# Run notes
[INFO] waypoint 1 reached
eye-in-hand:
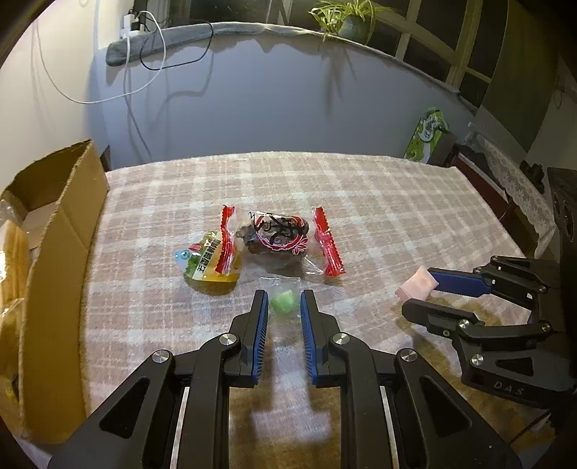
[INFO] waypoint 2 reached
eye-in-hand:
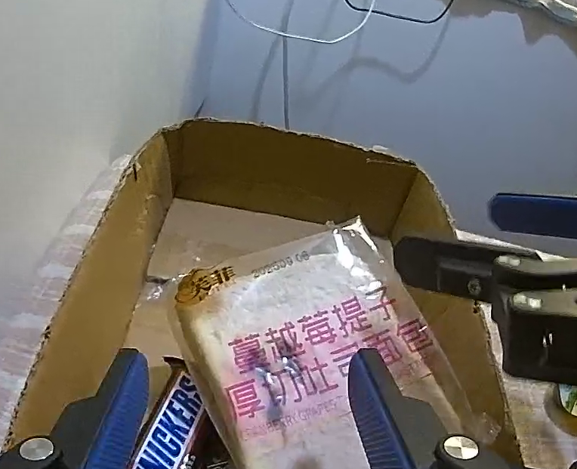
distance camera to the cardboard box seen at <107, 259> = 198 mm
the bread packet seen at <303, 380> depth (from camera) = 153 mm
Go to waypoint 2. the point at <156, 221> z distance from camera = 270 mm
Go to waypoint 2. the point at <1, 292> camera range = 216 mm
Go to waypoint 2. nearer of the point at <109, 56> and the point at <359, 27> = The point at <109, 56>
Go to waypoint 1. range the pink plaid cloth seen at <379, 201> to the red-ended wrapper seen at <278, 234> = 149 mm
